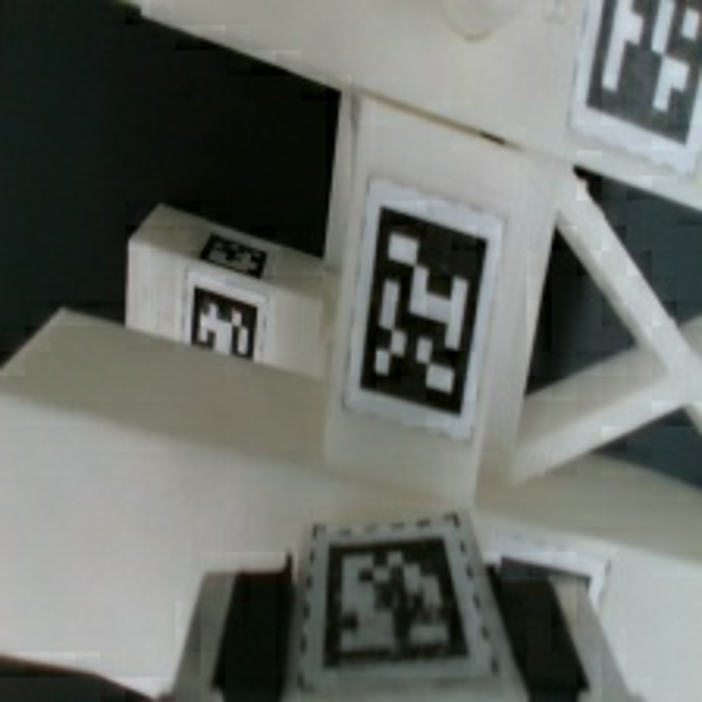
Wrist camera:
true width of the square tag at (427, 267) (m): 0.025
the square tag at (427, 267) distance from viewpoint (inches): 3.5
